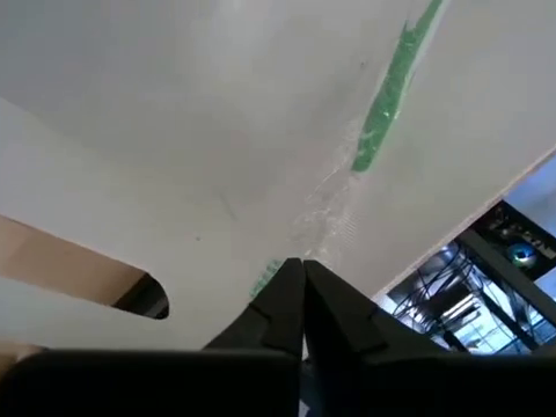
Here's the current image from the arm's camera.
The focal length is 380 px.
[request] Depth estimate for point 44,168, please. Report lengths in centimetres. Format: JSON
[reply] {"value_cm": 13.2}
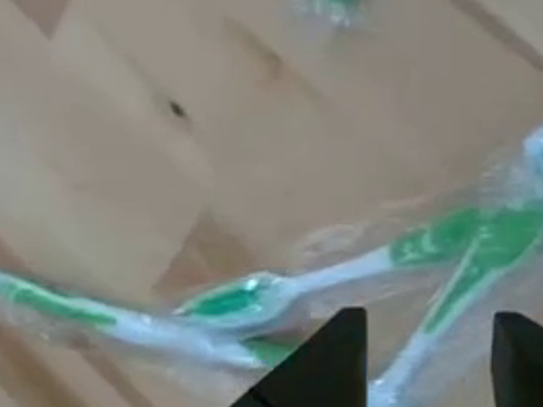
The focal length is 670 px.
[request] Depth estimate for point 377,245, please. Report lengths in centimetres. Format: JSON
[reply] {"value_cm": 18.0}
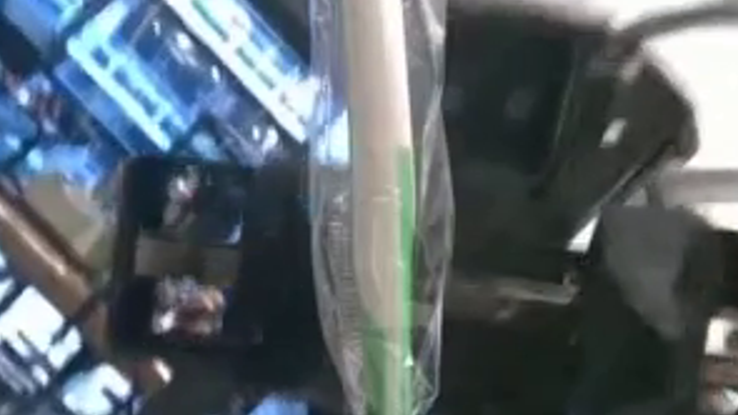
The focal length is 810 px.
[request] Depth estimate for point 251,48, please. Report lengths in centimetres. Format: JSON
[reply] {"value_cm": 397.5}
